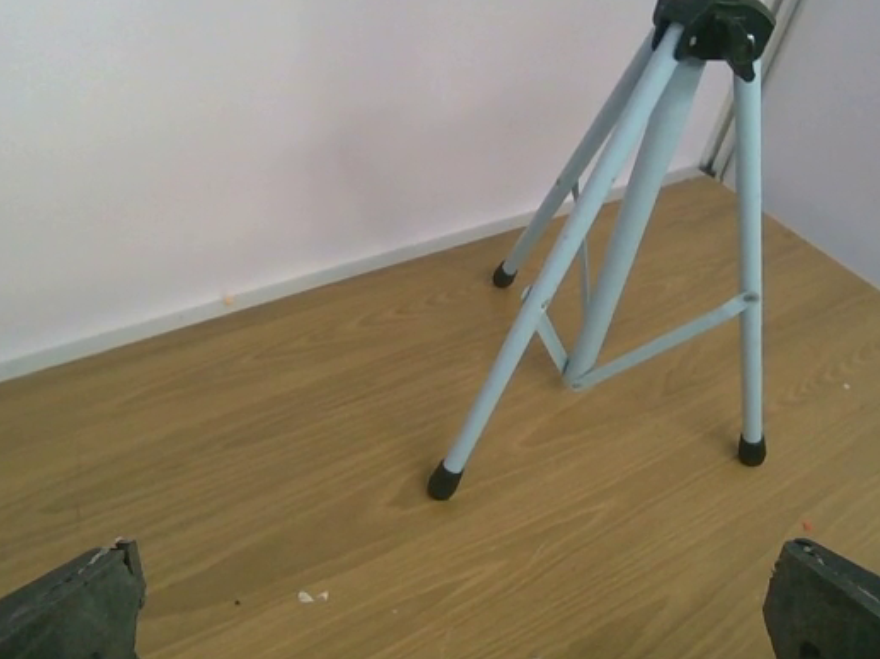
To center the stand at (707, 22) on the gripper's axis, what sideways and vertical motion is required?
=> The sideways and vertical offset from the gripper's axis to the stand at (707, 22) is 12.1 centimetres to the right and 7.5 centimetres up.
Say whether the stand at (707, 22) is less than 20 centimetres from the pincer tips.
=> No
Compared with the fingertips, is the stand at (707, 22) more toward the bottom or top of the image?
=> The stand at (707, 22) is closer to the top edge than the fingertips.
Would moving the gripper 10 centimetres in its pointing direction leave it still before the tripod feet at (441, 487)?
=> Yes
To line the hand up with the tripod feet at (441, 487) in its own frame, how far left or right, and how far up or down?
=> It's 0.3 centimetres to the left and 20.5 centimetres down in the gripper's frame.
